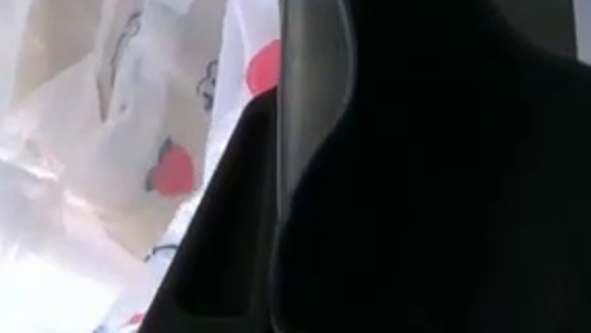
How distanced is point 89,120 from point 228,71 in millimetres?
166

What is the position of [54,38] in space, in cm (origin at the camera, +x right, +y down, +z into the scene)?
(-12.1, -6.6, 34.8)

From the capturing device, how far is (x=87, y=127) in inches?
13.45

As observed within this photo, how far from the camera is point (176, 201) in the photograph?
30.8 cm

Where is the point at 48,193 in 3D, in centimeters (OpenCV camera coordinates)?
(-12.2, 1.3, 34.3)

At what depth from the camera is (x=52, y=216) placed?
0.341 meters

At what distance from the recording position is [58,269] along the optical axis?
329 millimetres

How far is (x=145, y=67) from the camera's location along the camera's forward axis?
312 mm

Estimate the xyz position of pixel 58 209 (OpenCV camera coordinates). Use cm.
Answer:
(-11.6, 2.1, 34.3)

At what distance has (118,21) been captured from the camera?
12.91 inches

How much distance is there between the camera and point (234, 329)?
0.081 metres

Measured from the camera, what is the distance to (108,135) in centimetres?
33.2

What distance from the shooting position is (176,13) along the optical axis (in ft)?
0.972

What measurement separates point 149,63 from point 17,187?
9.1cm
